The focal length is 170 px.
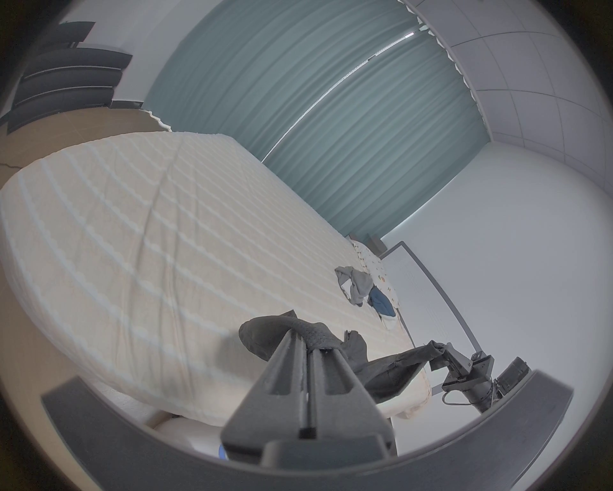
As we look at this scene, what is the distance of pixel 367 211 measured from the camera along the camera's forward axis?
187.4 centimetres

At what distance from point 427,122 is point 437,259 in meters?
1.463

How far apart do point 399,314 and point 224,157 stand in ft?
5.736

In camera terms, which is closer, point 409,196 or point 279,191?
point 279,191

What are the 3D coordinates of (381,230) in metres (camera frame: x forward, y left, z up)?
(2.020, -0.975, 0.189)

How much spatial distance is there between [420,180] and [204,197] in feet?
7.080

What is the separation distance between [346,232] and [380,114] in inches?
53.69

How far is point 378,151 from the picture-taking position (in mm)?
1491

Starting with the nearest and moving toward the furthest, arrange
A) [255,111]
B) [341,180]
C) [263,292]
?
[263,292] < [255,111] < [341,180]

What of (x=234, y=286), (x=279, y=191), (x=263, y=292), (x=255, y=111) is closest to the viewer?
(x=234, y=286)

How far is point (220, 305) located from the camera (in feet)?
0.999

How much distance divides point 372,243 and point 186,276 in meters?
2.031

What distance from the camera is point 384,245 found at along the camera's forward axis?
1960mm

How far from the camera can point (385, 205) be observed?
6.003 ft

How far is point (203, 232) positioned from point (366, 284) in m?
0.763

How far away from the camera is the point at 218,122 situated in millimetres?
1274

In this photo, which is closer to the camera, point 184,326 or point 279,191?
point 184,326

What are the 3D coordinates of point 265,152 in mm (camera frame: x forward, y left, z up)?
(1483, 396, 915)

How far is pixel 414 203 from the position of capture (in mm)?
1813

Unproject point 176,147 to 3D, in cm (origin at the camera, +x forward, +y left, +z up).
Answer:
(49.1, 51.1, 38.4)

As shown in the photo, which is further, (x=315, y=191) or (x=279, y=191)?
(x=315, y=191)

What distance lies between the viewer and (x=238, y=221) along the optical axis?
20.98 inches

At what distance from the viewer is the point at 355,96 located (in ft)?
3.910
